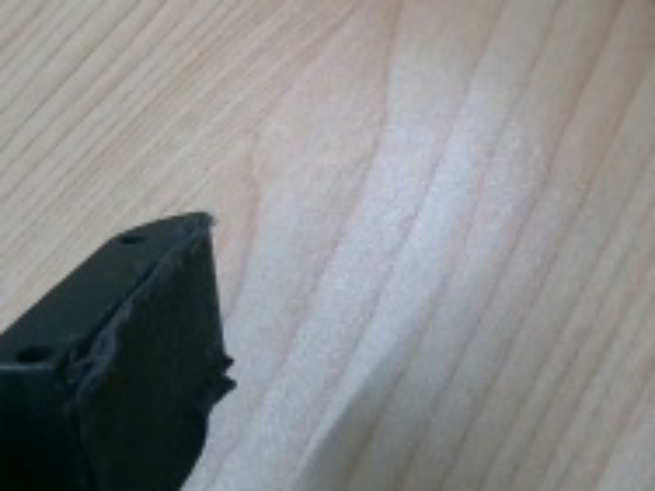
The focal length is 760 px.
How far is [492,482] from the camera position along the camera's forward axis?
0.107 meters

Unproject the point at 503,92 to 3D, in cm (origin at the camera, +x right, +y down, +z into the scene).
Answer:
(3.2, -2.8, 13.5)

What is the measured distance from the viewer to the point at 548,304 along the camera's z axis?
11.6 cm

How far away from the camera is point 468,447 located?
111mm

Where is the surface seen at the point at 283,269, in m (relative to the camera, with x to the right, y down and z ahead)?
(-0.007, 0.004, 0.133)

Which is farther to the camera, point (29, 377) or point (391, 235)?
point (391, 235)

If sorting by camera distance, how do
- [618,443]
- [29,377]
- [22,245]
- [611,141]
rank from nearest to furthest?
[29,377]
[618,443]
[611,141]
[22,245]

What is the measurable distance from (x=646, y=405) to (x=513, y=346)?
0.072ft

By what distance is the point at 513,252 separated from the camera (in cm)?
12.2

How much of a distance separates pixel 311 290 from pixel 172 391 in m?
0.053

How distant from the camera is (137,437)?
0.071 meters

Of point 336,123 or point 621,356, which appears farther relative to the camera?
point 336,123

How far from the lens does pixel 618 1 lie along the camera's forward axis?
13.7 centimetres

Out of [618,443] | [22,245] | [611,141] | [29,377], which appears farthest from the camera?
[22,245]

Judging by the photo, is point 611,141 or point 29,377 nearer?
point 29,377

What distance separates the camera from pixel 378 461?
0.114 metres

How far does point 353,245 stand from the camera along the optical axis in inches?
5.14

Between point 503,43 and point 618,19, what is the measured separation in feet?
0.071

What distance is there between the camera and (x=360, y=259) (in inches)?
5.09

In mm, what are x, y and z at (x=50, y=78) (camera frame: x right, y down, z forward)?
(-56, -34, 167)

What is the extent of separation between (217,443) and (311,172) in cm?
5.0

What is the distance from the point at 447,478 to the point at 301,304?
38 millimetres

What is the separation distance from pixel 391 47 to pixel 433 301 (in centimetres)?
5.3
